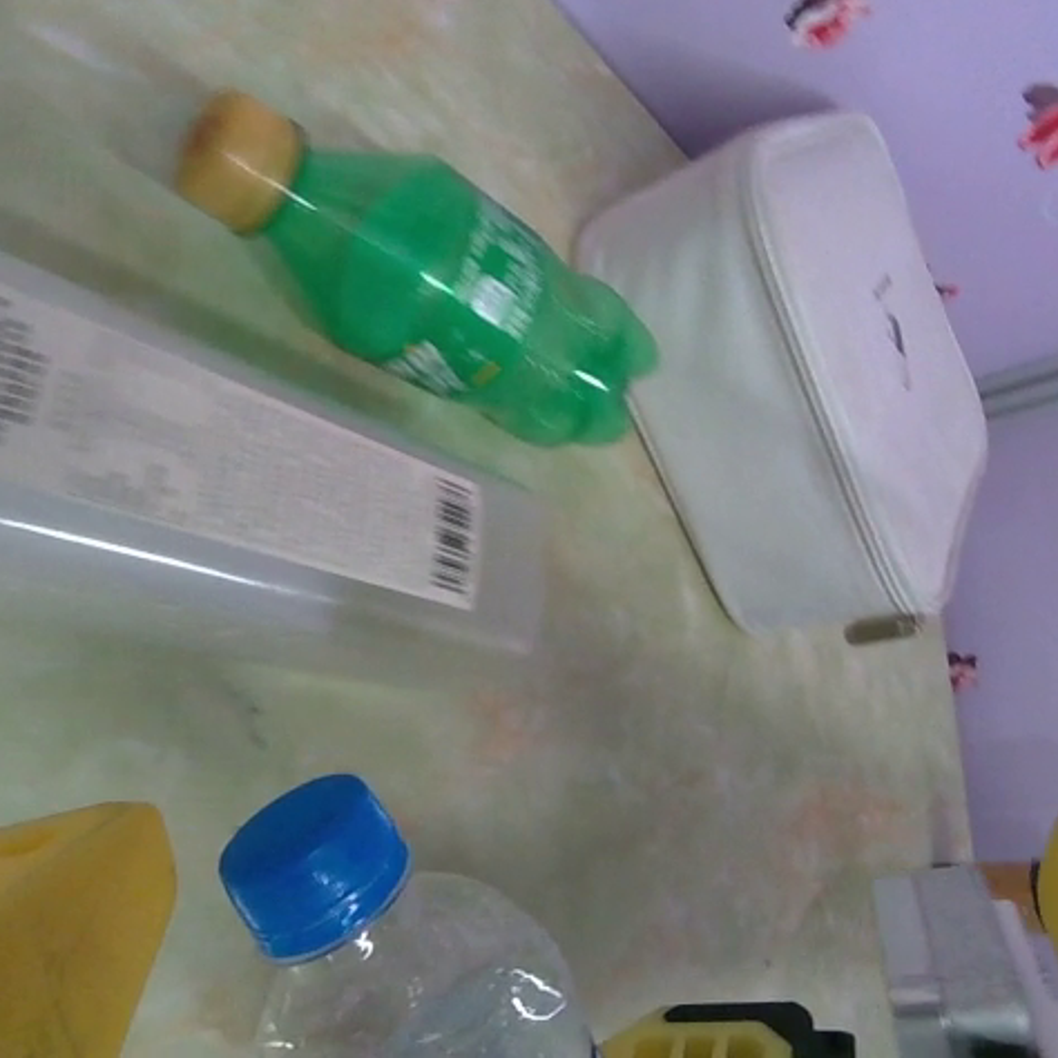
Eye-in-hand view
What gripper opening do I need for the green bottle @ (x=427, y=282)? (Unit: mm) No need to be exact.
=> approximately 59mm
how long the green bottle @ (x=427, y=282) is? (Unit: mm) No need to be exact.
=> approximately 147mm
Which one is closer to the lens, the green bottle @ (x=427, y=282) or the printed barcode sticker @ (x=5, y=387), in this image?
=> the printed barcode sticker
